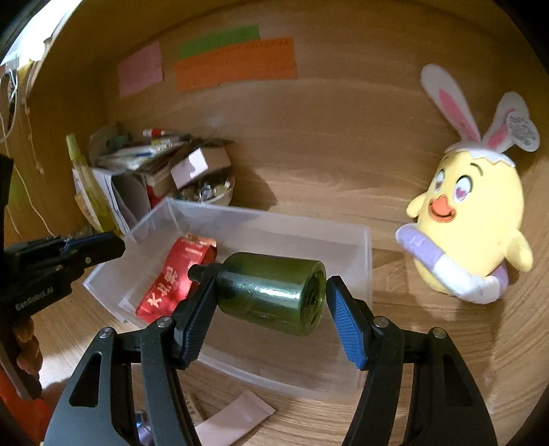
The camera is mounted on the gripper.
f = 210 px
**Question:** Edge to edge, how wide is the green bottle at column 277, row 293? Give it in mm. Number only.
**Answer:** 37

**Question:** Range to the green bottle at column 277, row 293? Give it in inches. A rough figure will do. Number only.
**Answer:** 4

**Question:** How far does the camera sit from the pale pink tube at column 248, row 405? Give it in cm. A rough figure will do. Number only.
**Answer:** 13

